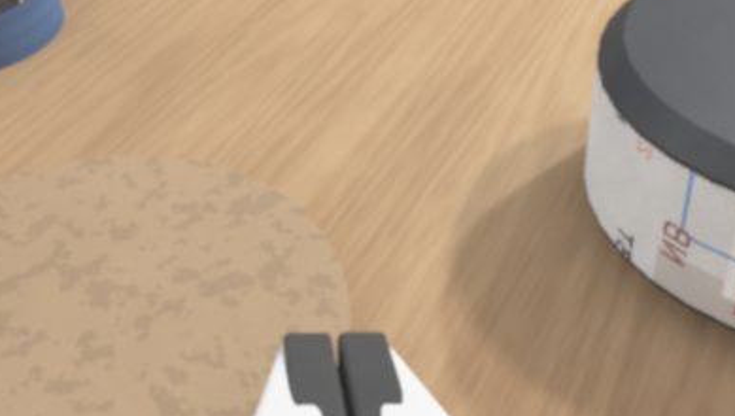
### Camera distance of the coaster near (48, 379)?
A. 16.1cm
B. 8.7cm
A.

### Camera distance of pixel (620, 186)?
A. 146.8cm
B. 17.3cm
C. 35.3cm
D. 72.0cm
B.

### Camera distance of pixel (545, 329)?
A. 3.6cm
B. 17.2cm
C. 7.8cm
B.

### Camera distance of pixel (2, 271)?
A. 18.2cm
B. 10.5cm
A.

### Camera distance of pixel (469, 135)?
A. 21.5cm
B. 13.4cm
A.

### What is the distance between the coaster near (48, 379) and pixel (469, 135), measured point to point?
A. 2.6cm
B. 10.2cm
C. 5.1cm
B.

